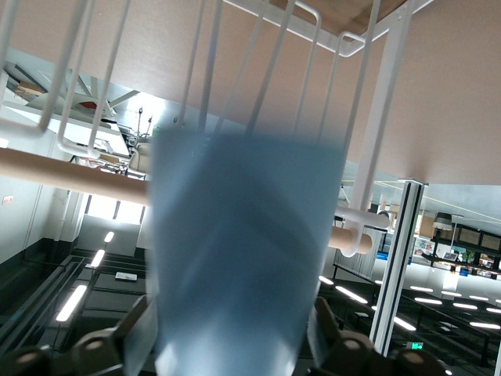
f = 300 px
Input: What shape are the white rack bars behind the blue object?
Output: Thin rods with rounded bends
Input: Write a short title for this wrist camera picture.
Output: Translucent blue object up close, upside-down room
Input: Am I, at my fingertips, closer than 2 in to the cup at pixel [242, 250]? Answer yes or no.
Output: no
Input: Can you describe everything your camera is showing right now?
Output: A translucent pale-blue object fills the middle of the view, with dark gripper parts on either side near the bottom. Behind it are white bars from a rack and a plain tan surface. The surrounding room appears upside down, with strip lights and a green exit sign toward the bottom and cluttered furniture higher up.
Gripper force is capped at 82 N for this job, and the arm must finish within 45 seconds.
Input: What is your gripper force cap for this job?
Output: 82 N
